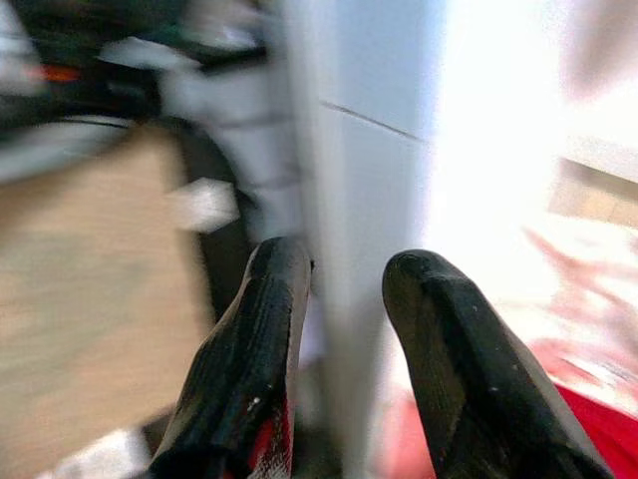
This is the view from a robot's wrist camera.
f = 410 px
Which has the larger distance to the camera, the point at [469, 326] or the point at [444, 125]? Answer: point at [444, 125]
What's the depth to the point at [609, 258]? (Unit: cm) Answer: 35.6
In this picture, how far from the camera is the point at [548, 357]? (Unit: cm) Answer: 35.2
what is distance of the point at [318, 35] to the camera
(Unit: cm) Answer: 32.8
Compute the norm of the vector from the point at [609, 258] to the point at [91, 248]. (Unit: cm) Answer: 46.5
